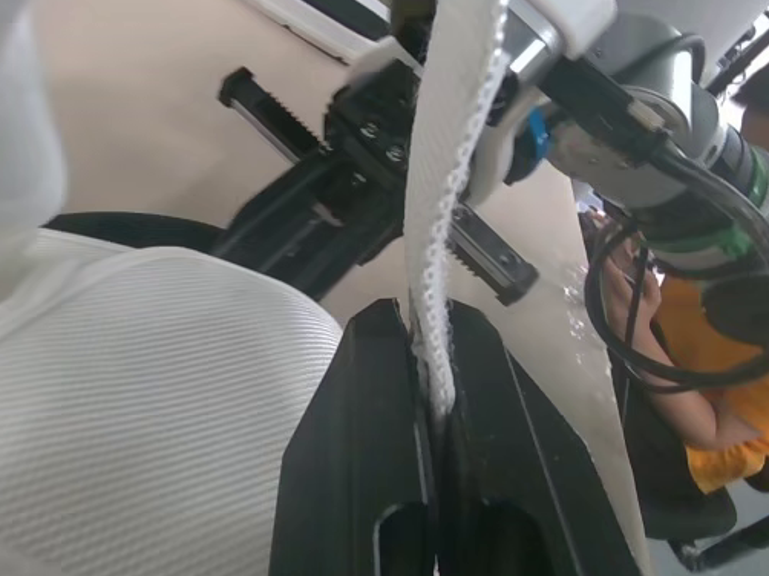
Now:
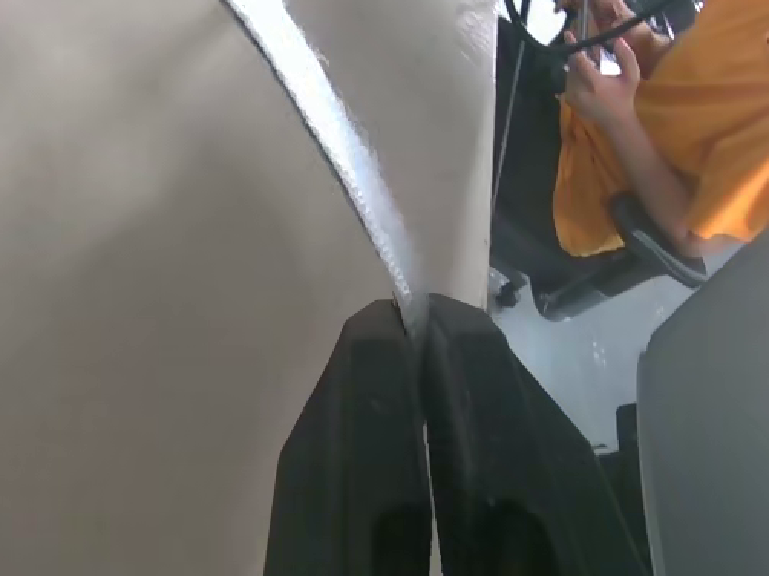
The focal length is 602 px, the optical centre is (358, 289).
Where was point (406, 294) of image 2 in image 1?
moved
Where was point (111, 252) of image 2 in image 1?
out of view
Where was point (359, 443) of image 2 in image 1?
on the gripper
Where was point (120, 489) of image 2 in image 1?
out of view
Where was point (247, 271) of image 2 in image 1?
out of view
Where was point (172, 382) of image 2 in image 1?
out of view
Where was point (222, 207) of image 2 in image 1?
out of view
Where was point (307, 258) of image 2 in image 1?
out of view
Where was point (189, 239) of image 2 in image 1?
out of view
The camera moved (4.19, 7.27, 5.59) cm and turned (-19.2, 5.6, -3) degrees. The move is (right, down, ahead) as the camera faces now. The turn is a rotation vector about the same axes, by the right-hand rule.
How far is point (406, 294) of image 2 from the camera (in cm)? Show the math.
Same point in image 1: it moved, so can't triangulate
Depth by eye: about 8.4 cm
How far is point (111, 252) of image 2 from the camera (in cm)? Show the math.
Same point in image 1: out of view, so can't triangulate
Depth by eye: about 10.9 cm
